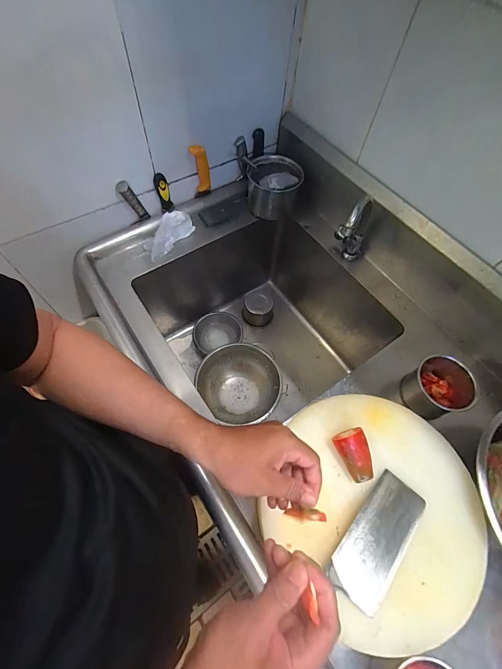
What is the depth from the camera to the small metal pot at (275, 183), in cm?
87.6
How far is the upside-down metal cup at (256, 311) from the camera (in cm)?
108.9
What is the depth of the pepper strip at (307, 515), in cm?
33.7
